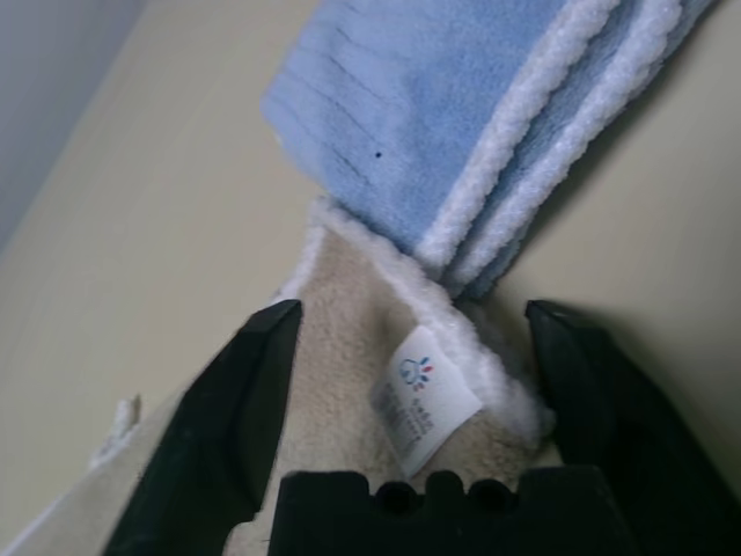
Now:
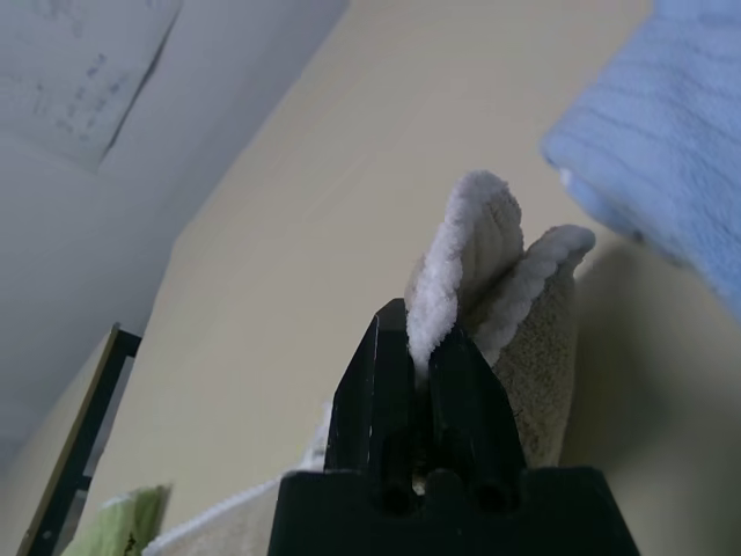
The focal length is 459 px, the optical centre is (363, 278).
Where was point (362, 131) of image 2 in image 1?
[162, 107]
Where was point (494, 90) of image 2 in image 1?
[262, 52]
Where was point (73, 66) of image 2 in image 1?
out of view
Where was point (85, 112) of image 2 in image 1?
out of view
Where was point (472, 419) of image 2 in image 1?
on the gripper
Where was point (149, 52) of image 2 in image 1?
out of view
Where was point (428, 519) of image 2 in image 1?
on the gripper
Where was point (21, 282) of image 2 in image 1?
out of view
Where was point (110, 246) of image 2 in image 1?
out of view
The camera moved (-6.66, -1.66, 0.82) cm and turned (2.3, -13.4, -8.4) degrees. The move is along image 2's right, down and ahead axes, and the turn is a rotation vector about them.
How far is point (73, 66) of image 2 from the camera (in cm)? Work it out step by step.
In image 1: out of view, so can't triangulate
Depth by eye ≈ 114.2 cm
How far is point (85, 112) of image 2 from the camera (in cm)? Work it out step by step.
In image 1: out of view, so can't triangulate
Depth by eye ≈ 122.0 cm
